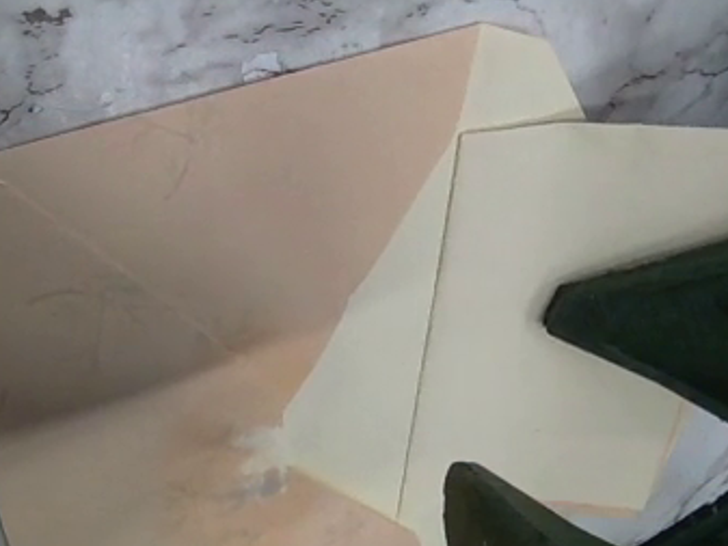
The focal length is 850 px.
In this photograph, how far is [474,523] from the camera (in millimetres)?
128

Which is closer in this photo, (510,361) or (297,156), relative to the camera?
(297,156)

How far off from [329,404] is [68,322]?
0.07m

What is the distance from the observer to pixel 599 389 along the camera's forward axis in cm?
22.4

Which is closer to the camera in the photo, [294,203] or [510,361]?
[294,203]

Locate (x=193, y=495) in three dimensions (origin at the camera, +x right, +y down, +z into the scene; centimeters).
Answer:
(-3.7, 4.8, 17.7)

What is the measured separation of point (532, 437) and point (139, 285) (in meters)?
0.12

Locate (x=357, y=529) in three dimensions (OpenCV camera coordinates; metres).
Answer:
(-0.002, 0.068, 0.221)

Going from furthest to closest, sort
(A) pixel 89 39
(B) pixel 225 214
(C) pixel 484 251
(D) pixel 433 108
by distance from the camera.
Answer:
(C) pixel 484 251 → (D) pixel 433 108 → (B) pixel 225 214 → (A) pixel 89 39

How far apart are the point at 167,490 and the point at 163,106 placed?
0.08m

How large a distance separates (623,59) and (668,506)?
21.6 centimetres

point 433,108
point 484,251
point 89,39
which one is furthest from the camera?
point 484,251

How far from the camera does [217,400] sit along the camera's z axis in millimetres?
169

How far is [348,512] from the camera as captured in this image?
21.5 centimetres

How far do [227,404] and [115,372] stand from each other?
1.10 inches

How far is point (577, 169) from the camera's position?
0.20m

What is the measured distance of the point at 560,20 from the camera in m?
0.19

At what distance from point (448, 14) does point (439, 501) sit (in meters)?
0.14

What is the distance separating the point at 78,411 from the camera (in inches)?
5.91

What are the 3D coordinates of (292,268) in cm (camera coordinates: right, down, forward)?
(-1.4, -0.1, 16.8)

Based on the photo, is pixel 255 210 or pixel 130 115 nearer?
pixel 130 115

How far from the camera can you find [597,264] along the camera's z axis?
20.9 cm

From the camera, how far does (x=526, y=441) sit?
0.758ft
